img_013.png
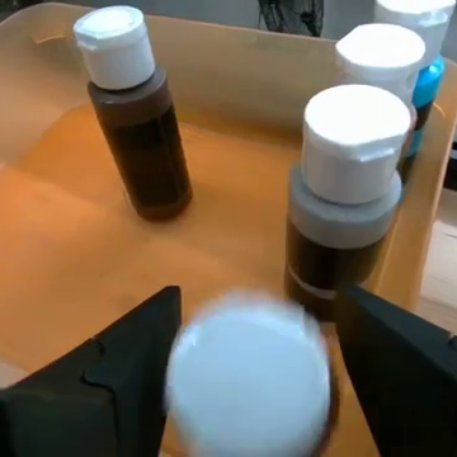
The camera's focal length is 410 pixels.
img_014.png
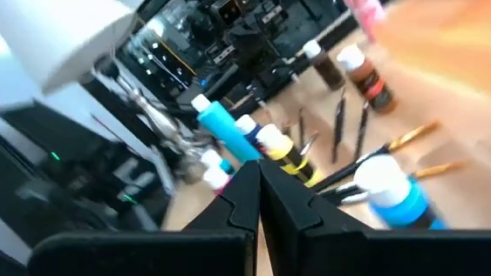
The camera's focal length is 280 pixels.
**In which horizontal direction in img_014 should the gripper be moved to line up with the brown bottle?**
right

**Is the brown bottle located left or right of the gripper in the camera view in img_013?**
left

